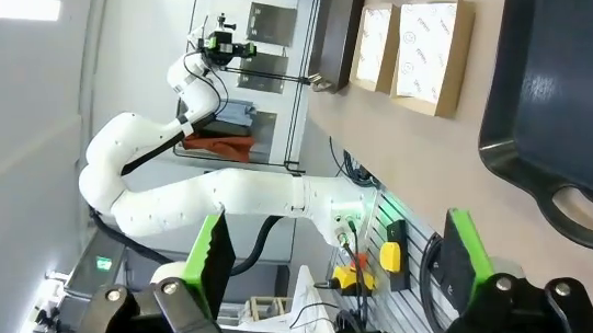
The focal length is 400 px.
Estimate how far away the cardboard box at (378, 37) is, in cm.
68.4
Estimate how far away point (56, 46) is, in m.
2.872
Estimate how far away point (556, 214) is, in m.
0.259
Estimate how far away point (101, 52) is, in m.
3.920
